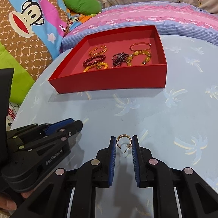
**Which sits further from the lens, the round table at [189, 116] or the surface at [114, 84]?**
the surface at [114, 84]

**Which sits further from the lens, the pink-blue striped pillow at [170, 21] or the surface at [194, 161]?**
the pink-blue striped pillow at [170, 21]

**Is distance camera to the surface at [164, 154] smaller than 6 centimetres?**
no

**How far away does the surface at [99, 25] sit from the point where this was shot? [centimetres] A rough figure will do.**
44 centimetres

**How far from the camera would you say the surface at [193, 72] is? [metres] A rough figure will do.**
0.18 metres

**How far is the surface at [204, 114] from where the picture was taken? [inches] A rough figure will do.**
5 inches

